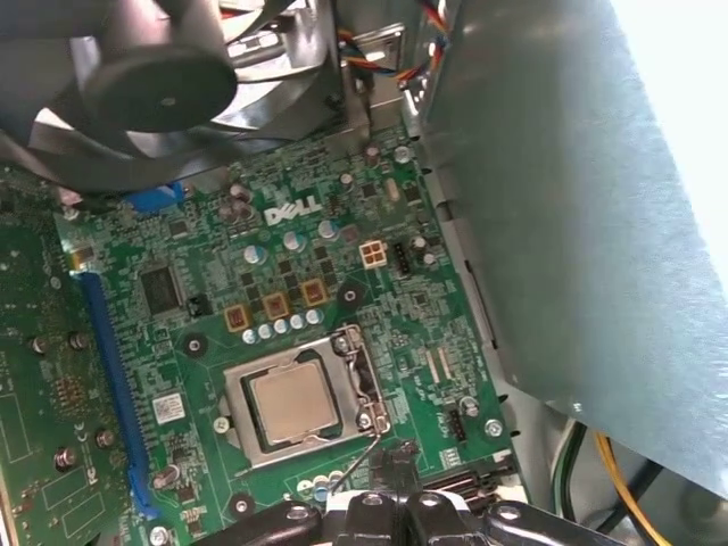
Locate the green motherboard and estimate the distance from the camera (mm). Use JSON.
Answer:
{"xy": [341, 284], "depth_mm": 208}

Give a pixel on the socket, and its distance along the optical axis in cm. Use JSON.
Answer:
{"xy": [298, 395], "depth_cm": 19.9}

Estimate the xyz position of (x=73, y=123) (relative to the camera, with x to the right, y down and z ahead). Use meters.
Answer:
(-0.086, -0.046, 0.133)

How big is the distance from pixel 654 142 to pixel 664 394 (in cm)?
5.1

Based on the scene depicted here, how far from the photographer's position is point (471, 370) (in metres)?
0.20

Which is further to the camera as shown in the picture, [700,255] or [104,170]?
[104,170]

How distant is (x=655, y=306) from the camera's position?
0.275 feet

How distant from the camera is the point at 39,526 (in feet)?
0.46

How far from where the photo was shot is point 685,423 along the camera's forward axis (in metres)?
0.09

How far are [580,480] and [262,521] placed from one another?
0.574 ft

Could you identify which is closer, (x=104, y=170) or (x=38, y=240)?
(x=104, y=170)

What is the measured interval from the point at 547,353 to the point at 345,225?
105mm

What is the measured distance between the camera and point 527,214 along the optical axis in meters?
0.13

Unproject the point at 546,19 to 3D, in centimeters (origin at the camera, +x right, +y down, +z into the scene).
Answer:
(3.7, -5.2, 9.0)

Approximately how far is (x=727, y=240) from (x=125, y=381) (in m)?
0.22

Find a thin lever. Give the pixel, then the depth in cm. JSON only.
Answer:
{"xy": [355, 464], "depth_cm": 19.9}

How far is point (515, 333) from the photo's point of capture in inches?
7.12

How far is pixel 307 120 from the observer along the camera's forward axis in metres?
0.15

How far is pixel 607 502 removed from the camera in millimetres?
210

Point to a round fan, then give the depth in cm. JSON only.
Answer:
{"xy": [160, 80], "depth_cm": 10.6}

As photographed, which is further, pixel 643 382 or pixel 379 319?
pixel 379 319
